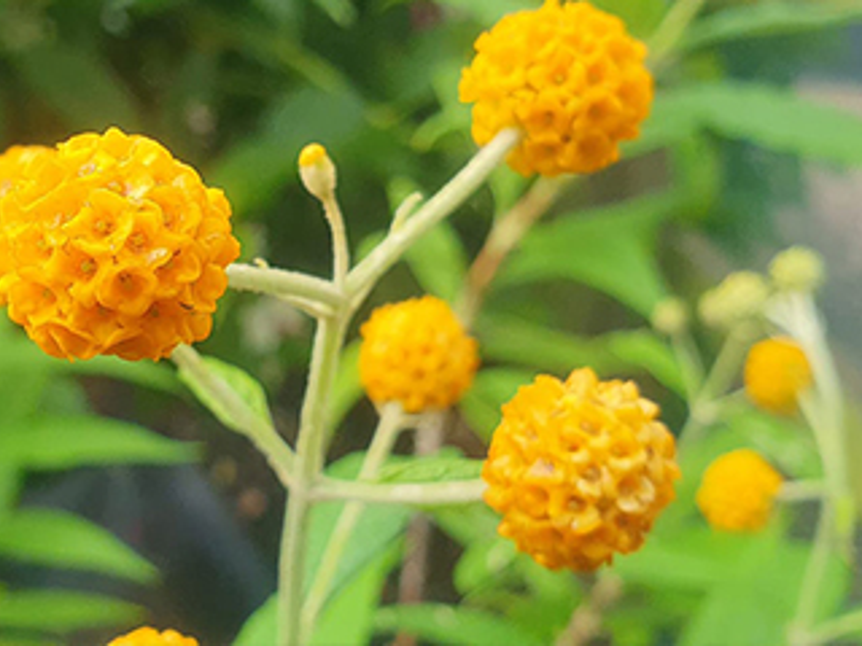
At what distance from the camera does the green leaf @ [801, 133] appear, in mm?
~188 mm
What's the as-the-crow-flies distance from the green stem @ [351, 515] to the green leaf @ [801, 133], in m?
~0.10 m
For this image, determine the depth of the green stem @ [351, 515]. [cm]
~13 cm
